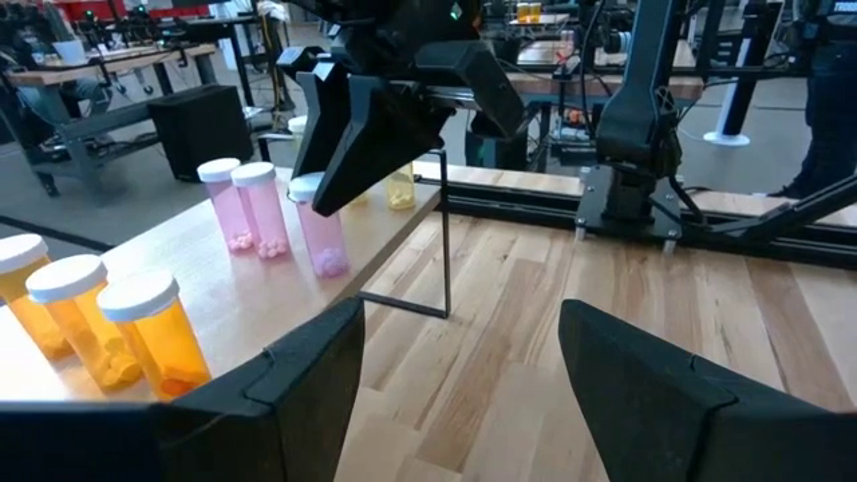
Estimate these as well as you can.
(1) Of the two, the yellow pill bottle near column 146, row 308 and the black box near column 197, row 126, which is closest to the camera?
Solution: The yellow pill bottle
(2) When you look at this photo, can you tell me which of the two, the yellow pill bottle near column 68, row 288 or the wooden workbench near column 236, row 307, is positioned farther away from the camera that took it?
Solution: The wooden workbench
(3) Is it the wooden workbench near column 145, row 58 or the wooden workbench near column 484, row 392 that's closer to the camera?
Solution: The wooden workbench near column 484, row 392
